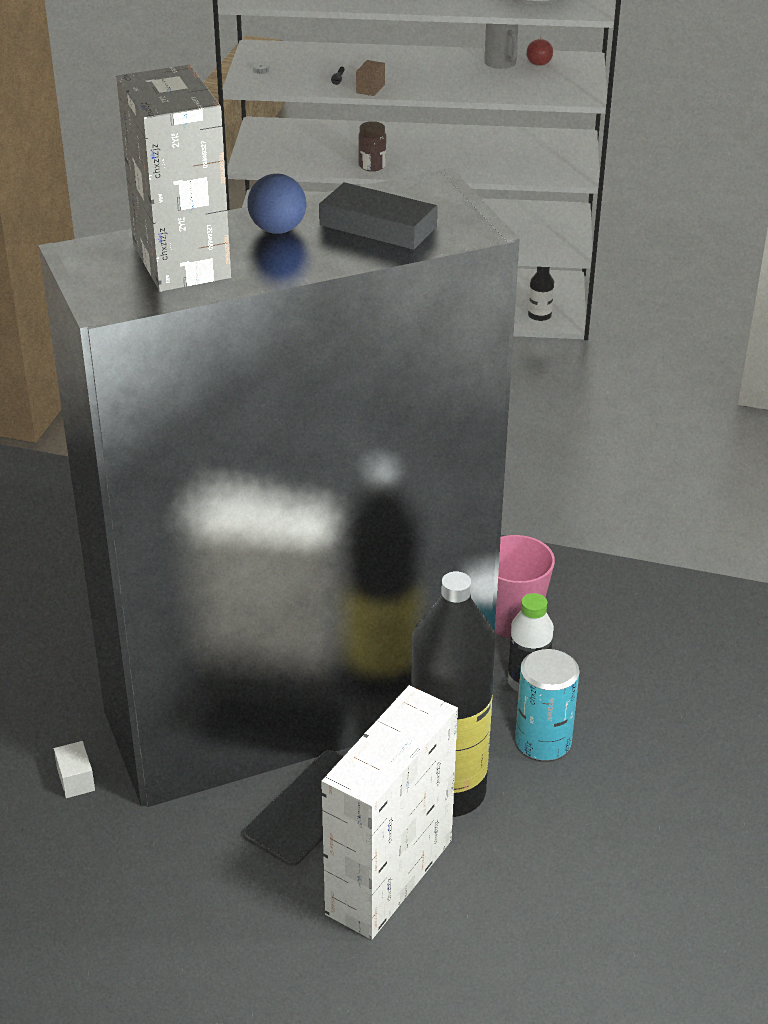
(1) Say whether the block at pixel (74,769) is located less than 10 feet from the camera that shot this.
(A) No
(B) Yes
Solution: B
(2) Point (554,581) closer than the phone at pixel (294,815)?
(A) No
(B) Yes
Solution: A
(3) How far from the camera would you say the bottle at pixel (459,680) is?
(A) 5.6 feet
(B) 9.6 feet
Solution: A
